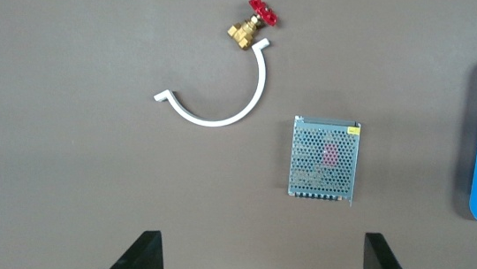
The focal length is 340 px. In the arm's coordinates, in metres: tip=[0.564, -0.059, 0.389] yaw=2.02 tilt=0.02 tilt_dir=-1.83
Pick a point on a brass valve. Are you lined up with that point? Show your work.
Brass valve: at (241, 33)
Where the gripper would land: (283, 142)
Offset right in the picture ≈ -0.059 m
Offset up in the picture ≈ 0.170 m
Picture right, in the arm's axes = (cos(yaw), sin(yaw)) = (cos(2.02), sin(2.02)) = (-0.434, 0.901)
Picture up, in the arm's axes = (-sin(yaw), cos(yaw)) = (-0.901, -0.434)
Move = offset right * picture right + offset up * picture up = -0.059 * (-0.434, 0.901) + 0.170 * (-0.901, -0.434) = (-0.128, -0.127) m
Goal = tip + move = (0.564, -0.059) + (-0.128, -0.127) = (0.436, -0.186) m
Distance to move = sqrt((-0.128)^2 + (-0.127)^2) = 0.180 m
Lined up (within 0.02 m)? 0.180 >= 0.02, so no
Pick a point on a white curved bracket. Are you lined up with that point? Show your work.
White curved bracket: at (257, 47)
Where the gripper would land: (283, 142)
Offset right in the picture ≈ -0.036 m
Offset up in the picture ≈ 0.149 m
Picture right, in the arm's axes = (cos(yaw), sin(yaw)) = (cos(2.02), sin(2.02)) = (-0.434, 0.901)
Picture up, in the arm's axes = (-sin(yaw), cos(yaw)) = (-0.901, -0.434)
Move = offset right * picture right + offset up * picture up = -0.036 * (-0.434, 0.901) + 0.149 * (-0.901, -0.434) = (-0.119, -0.097) m
Goal = tip + move = (0.564, -0.059) + (-0.119, -0.097) = (0.445, -0.156) m
Distance to move = sqrt((-0.119)^2 + (-0.097)^2) = 0.154 m
Lined up (within 0.02 m)? 0.154 >= 0.02, so no
